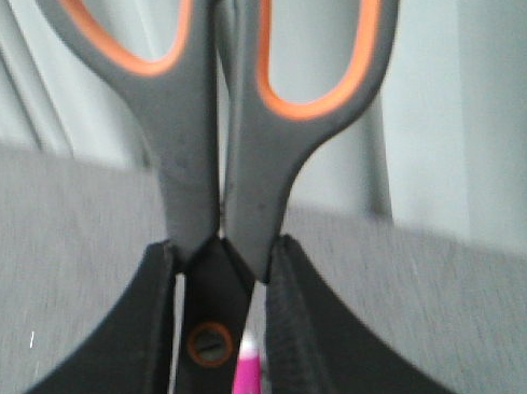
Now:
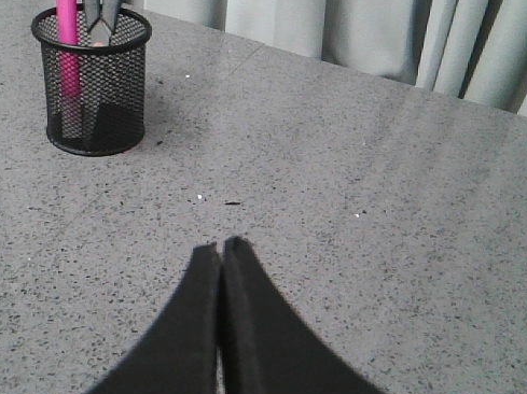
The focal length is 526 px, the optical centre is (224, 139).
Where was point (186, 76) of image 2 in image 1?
hidden
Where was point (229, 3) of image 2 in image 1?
[391, 187]
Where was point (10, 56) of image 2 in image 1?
hidden
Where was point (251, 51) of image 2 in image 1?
[444, 262]
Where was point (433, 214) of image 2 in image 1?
out of view
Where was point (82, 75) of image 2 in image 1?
out of view
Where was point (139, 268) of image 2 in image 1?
out of view
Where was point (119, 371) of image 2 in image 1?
on the gripper
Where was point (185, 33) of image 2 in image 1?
[344, 243]
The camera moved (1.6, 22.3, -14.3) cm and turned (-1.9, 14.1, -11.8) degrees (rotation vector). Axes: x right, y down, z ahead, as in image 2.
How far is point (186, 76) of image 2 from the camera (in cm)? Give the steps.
Match in image 1: hidden, so can't triangulate
Depth by eye ≈ 56.6 cm
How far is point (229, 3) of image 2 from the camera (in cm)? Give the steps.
Match in image 1: (391, 187)
Lens distortion: small
Without the rotation = (391, 187) rotated by (1.9, -14.1, 11.8) degrees = (246, 186)
Shift in y = 186 − 3 = 183 px
Pixels from centre = 186 − 139 = 47 px
Depth = (focal length × move down − pixels from centre × move ahead) / shift = (526 × 22.3 − 47 × (-14.3)) / 183 = (11729.8 − (-672.1)) / 183 = 12401.9 / 183 = 67.8 cm
